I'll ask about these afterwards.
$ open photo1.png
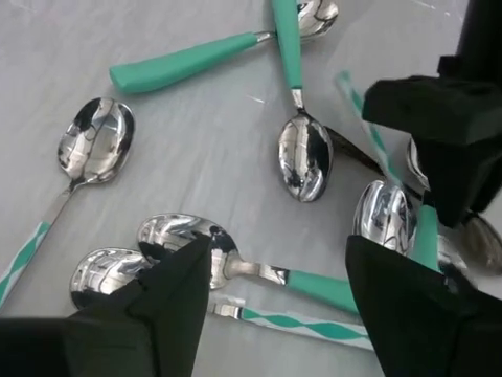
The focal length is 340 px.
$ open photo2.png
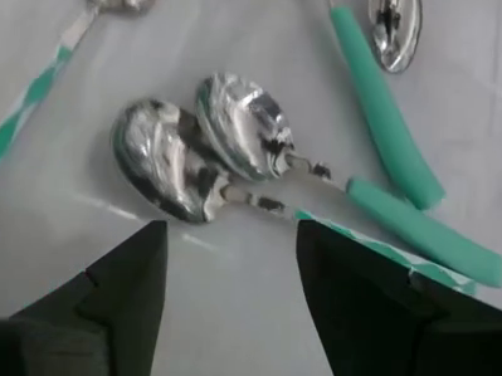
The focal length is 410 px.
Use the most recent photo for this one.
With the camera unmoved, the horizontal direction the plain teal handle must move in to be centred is left.
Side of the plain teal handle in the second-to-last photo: left.
